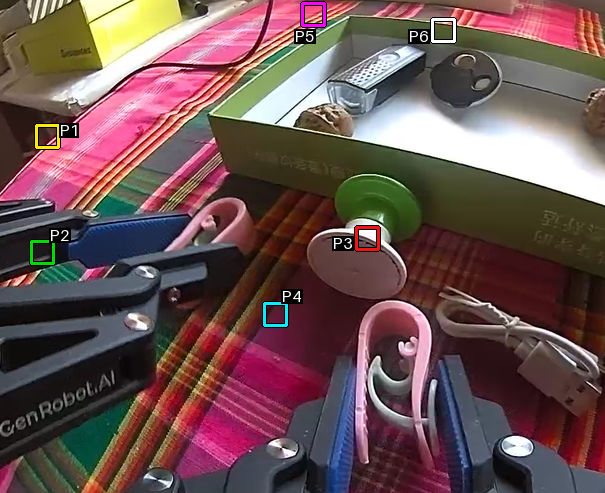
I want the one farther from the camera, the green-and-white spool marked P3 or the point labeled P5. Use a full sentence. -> In this photo, of the green-and-white spool marked P3 and the point labeled P5, the more distant one is the point labeled P5.
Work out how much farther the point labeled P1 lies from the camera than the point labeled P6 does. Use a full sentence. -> The additional distance from the camera to the point labeled P1, beyond the point labeled P6, is 20.0 in.
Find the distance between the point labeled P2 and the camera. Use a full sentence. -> The point labeled P2 appears at a camera distance of 5.4 in.
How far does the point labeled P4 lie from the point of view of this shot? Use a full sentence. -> The picture puts the point labeled P4 at a depth of 5.9 in.
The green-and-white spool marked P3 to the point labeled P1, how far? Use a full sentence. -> The actual distance between the green-and-white spool marked P3 and the point labeled P1 is close to 34.3 in.
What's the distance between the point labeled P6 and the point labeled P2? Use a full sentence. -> The segment joining the point labeled P6 and the point labeled P2 has a length of 9.8 in.
